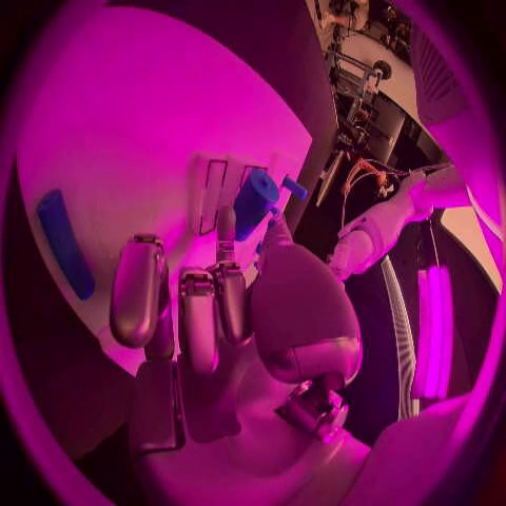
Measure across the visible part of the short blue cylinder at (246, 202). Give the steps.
Real size ≈ 2.9 cm
Opposite edges: (236, 197), (264, 213)
Size in pixels = √((264 − 236)² + (213 − 197)²) = 32 px
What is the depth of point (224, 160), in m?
0.097
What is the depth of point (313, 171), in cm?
41.7
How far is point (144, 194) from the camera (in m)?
0.073
